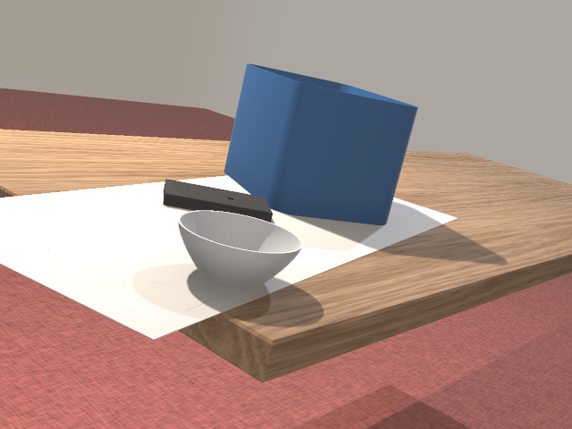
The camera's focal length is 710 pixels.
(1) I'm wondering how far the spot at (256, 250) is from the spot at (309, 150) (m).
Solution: 0.219
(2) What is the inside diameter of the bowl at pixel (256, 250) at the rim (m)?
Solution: 0.091
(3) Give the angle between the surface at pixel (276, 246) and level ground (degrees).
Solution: 59
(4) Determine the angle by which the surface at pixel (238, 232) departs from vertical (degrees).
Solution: 30
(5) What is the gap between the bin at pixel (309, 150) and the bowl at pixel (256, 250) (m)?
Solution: 0.194
